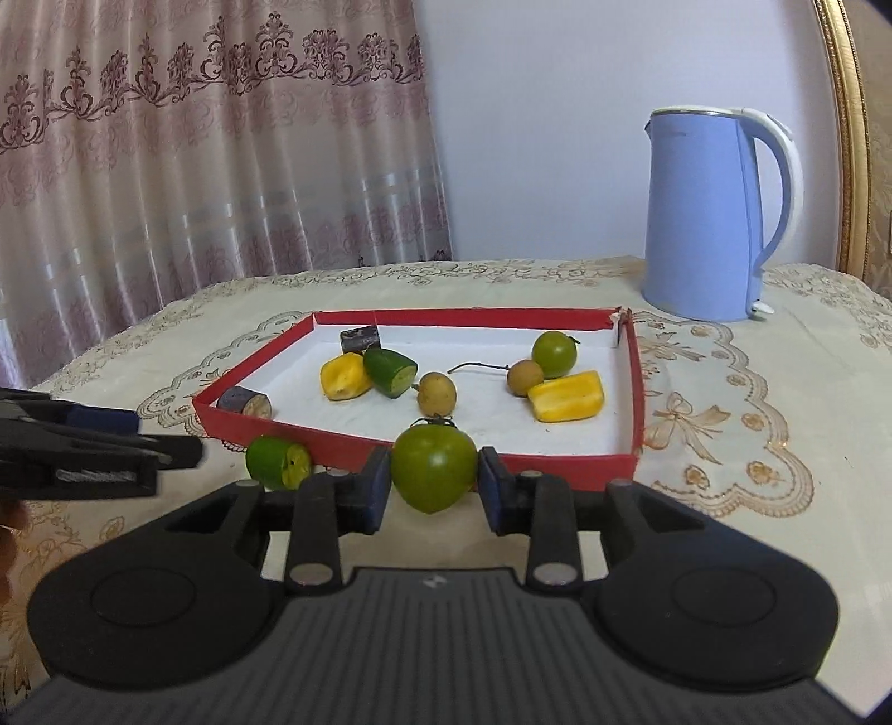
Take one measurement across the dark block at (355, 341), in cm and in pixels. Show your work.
Real size ≈ 3.4 cm
Opposite edges: (341, 345), (379, 336)
Size in the image = √((379 − 341)² + (345 − 336)²) = 39 px
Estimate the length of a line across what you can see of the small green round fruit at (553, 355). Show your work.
Real size ≈ 3.6 cm
Opposite edges: (531, 353), (577, 358)
Size in the image = √((577 − 531)² + (358 − 353)²) = 46 px
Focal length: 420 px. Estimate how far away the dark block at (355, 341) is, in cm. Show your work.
Depth = focal length × real size / size in the image = 420 × 3.4 / 39 = 36.6 cm
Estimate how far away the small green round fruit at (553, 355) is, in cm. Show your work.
Depth = focal length × real size / size in the image = 420 × 3.6 / 46 = 32.9 cm
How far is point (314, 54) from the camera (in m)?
0.963
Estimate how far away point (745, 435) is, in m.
0.215
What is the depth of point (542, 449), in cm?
24.6
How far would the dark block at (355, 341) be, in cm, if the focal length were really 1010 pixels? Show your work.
Depth = focal length × real size / size in the image = 1010 × 3.4 / 39 = 88.1 cm
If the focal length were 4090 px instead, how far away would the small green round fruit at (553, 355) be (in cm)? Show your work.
Depth = focal length × real size / size in the image = 4090 × 3.6 / 46 = 320.1 cm
